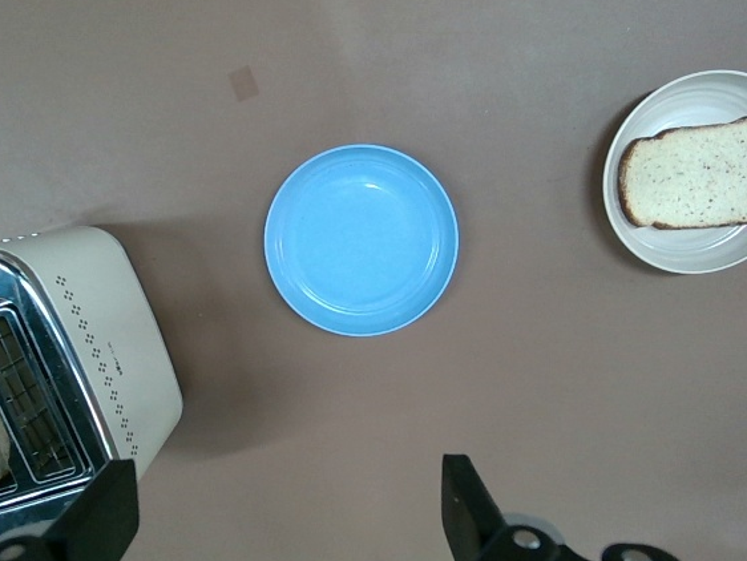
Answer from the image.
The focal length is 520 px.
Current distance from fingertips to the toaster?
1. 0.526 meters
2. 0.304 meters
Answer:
2. 0.304 meters
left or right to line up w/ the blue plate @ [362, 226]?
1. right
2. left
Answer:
1. right
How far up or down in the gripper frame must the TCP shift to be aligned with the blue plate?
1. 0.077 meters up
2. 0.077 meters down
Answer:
1. 0.077 meters up
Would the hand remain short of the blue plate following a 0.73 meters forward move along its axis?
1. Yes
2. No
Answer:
2. No
